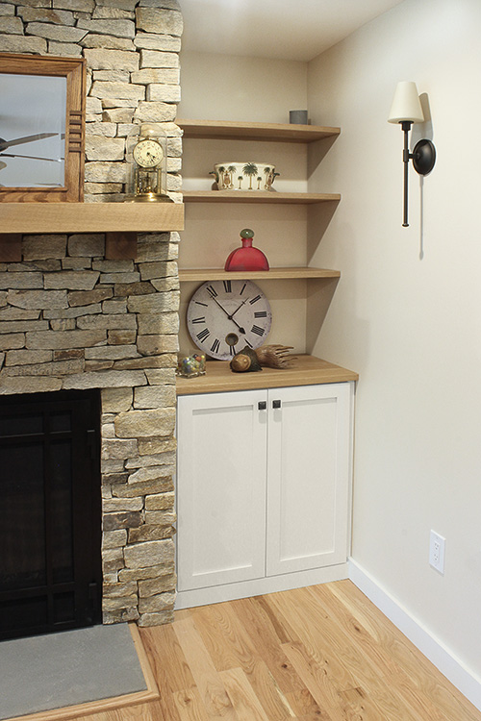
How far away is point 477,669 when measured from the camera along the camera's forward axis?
2.19 m

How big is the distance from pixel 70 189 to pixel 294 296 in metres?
1.36

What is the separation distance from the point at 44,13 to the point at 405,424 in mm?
1902

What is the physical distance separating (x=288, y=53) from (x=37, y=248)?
1.52 metres

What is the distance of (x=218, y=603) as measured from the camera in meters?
2.80

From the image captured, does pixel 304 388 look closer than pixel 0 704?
No

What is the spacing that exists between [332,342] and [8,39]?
5.79 ft

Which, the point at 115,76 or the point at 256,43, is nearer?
the point at 115,76

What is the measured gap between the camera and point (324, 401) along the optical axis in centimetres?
286

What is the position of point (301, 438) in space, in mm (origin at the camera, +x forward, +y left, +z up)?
(2842, -258, -330)

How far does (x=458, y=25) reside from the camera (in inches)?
83.9

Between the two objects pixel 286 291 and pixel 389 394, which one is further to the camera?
pixel 286 291

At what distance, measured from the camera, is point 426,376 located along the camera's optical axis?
2.40 m

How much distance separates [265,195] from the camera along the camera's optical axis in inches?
111

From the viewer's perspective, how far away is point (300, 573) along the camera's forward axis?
9.59 feet

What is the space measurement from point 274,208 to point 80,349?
1281 millimetres

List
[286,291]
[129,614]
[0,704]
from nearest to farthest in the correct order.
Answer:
[0,704] < [129,614] < [286,291]

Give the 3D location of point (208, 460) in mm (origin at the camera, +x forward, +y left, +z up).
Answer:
(2707, 129, -404)

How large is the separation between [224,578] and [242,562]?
10cm

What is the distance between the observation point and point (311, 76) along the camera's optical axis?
314 cm

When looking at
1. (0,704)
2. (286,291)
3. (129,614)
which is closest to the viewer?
(0,704)

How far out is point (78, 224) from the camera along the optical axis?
2.09m

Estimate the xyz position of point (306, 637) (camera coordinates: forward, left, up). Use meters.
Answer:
(2.55, -0.25, -1.05)
